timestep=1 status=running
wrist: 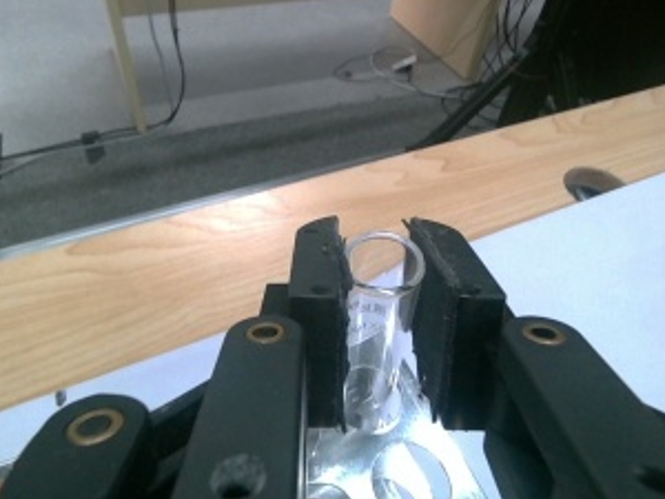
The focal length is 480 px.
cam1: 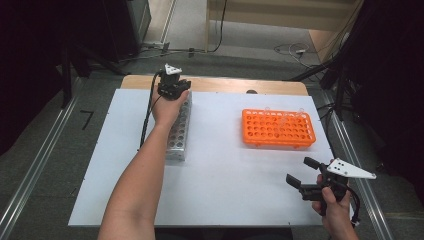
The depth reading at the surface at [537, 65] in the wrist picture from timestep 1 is 130 centimetres.
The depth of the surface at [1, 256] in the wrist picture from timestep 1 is 108 centimetres.
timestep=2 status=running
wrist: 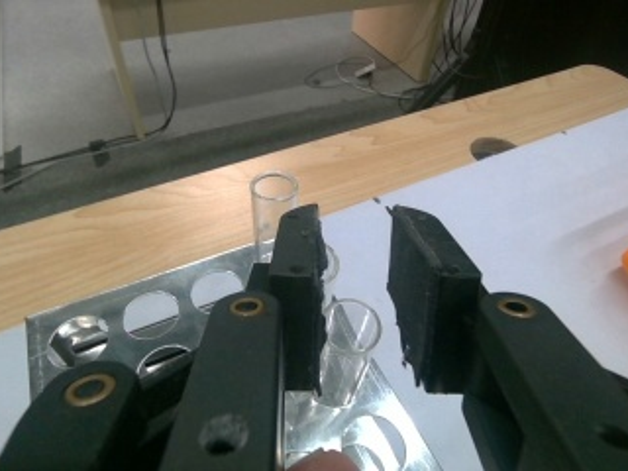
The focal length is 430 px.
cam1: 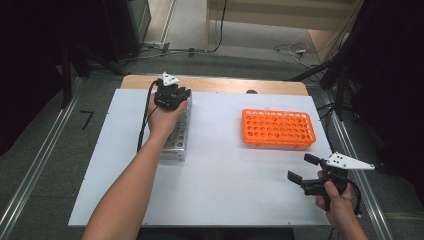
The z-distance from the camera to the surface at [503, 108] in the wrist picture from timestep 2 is 43 centimetres.
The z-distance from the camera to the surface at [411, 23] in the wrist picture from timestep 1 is 196 centimetres.
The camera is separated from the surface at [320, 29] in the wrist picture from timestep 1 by 199 centimetres.
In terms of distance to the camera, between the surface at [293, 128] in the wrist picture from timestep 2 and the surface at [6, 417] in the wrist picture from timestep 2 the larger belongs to the surface at [293, 128] in the wrist picture from timestep 2.
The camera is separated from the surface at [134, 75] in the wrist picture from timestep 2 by 177 centimetres.
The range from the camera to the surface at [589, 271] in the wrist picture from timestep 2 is 27 centimetres.
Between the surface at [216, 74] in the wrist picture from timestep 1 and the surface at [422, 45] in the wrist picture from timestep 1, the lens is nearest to the surface at [216, 74] in the wrist picture from timestep 1.
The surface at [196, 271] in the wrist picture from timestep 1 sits 26 centimetres from the camera.
